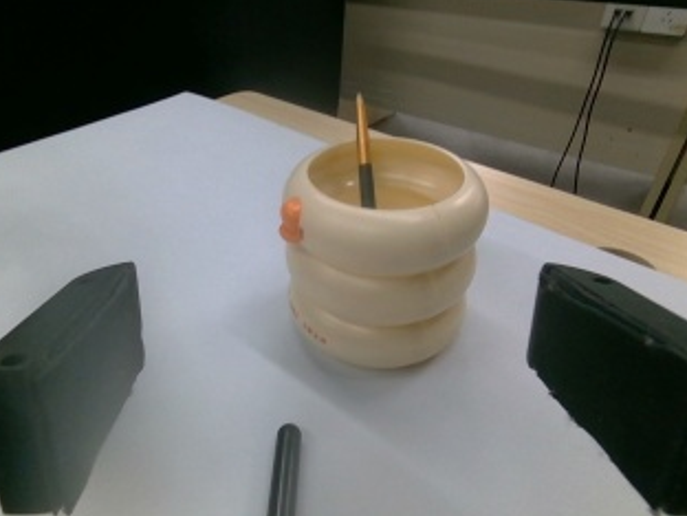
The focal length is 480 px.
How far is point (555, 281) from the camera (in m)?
0.088
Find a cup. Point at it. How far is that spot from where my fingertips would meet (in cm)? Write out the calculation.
Where the fingertips would meet: at (332, 282), depth ≈ 11.2 cm
Cup: at (379, 254), depth ≈ 20.9 cm
Ahead = object depth − fingertip depth = 20.9 − 11.2 = 9.7 cm
Right of the fingertips ≈ 2.8 cm
Down from the fingertips ≈ -0.6 cm
Straight-line distance = √(ahead² + right² + down²) = √(9.7² + 2.8² + (-0.6)²) = 10.1 cm
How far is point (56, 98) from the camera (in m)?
1.104
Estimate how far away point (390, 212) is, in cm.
20.7
